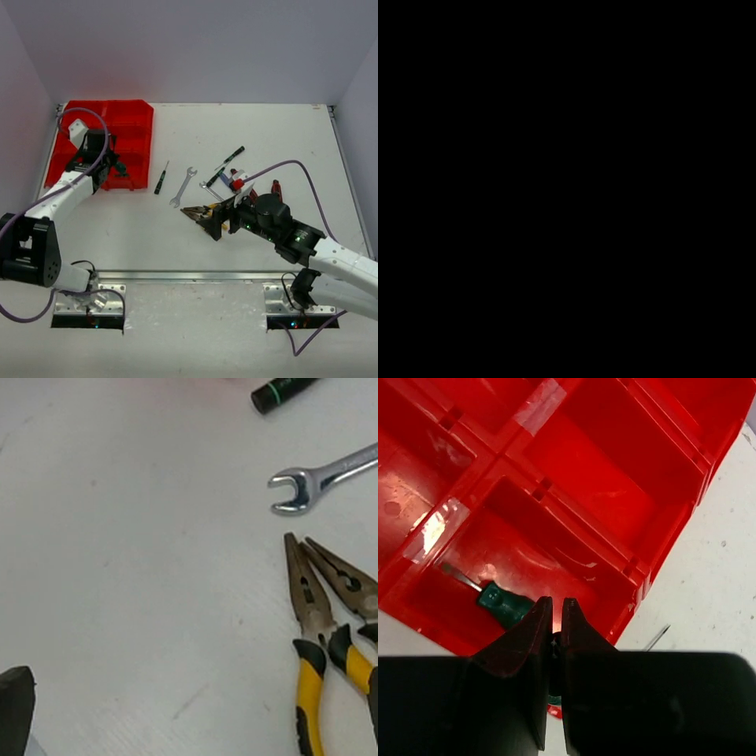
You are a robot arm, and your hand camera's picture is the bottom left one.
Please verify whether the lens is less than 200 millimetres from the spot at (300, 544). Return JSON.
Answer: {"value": false}
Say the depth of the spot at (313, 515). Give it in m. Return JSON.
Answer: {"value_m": 0.36}
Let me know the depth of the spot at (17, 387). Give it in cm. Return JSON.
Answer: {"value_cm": 48}
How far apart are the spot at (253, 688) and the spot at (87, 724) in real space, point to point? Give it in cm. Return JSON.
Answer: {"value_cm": 11}
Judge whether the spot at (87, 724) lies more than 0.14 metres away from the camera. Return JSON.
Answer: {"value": true}
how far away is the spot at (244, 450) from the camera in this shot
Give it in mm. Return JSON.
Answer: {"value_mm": 390}
